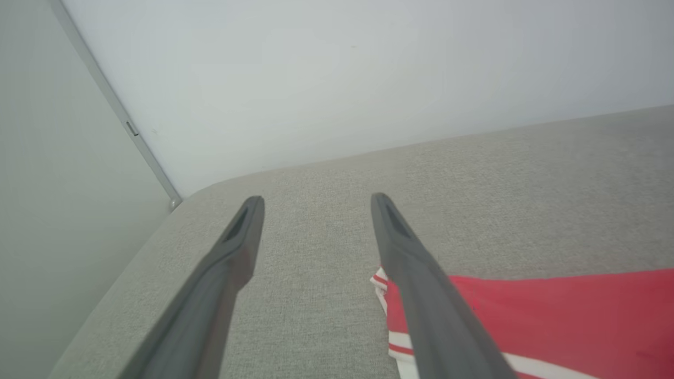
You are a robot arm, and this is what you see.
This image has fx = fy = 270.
Distance from camera to the garment at <558, 307>: does it exceed 0.1 meters? Yes or no?
yes
Estimate how far from the lens pixel <609, 325> is. In meters, please.
0.184
quick check: pixel <198, 142> or pixel <90, 198> closer to cam?
pixel <90, 198>
which is deeper pixel <487, 371> or pixel <540, 109>
pixel <540, 109>
what is distance of pixel <301, 139> to the camera
In meters, please.
0.658
What is the depth value of pixel <66, 53>? In meters, please.
0.499
